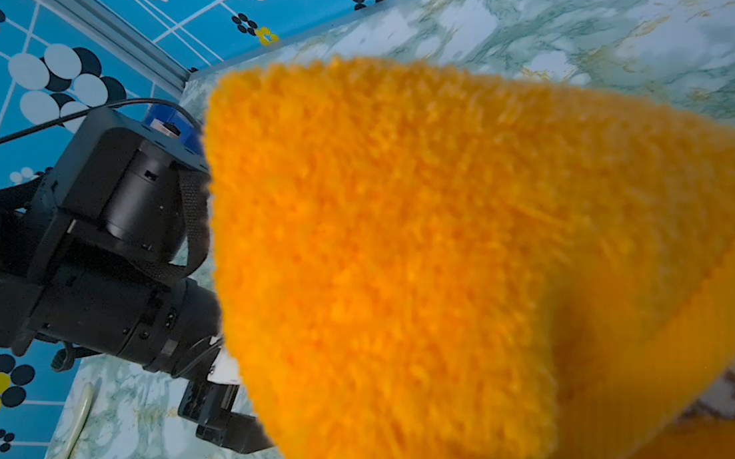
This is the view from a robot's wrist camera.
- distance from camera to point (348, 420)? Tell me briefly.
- It's about 5.2 centimetres away.
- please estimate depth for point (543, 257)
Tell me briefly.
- 5.1 centimetres or so.
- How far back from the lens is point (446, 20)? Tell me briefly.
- 45.7 centimetres, roughly.
